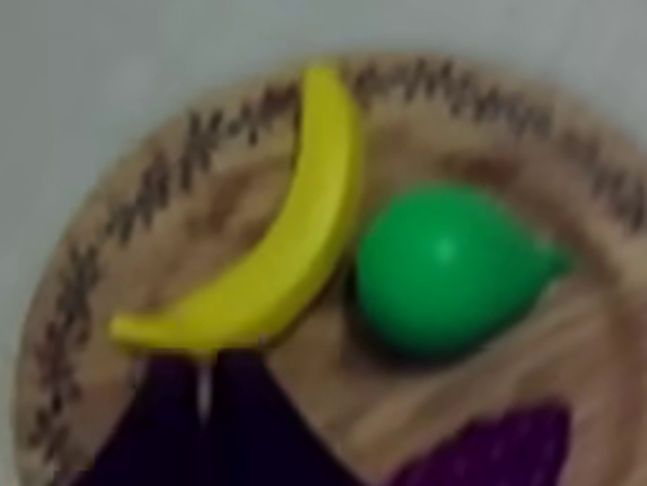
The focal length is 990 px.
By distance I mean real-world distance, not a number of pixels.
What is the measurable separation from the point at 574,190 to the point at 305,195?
0.126 metres

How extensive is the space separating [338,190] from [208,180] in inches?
2.92

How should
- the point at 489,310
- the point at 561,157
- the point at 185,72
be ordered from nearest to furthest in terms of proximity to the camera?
1. the point at 489,310
2. the point at 561,157
3. the point at 185,72

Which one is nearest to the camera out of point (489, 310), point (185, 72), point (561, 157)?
point (489, 310)

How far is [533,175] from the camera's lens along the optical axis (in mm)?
454

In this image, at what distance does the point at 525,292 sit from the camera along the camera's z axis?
41.6 cm

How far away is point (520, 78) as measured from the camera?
0.469 meters

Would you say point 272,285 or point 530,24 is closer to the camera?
point 272,285

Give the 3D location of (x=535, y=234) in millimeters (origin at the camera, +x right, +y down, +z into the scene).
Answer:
(97, -3, 446)

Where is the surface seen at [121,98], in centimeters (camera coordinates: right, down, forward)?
(-10.4, -7.4, 50.0)

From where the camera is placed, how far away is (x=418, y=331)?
39.7 centimetres

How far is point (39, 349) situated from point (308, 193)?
0.471 ft

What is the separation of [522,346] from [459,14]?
6.96 inches

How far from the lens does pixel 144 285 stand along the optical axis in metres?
0.452

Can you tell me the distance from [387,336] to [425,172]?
9.3 cm

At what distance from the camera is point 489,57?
0.487 meters

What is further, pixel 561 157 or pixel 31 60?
pixel 31 60

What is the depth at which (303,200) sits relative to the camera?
16.79 inches

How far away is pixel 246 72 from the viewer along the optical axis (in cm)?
49.8

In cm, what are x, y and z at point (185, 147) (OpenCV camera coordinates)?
(-6.7, -4.6, 47.4)

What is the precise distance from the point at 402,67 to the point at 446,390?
15.8 cm

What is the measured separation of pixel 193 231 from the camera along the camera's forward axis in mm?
461
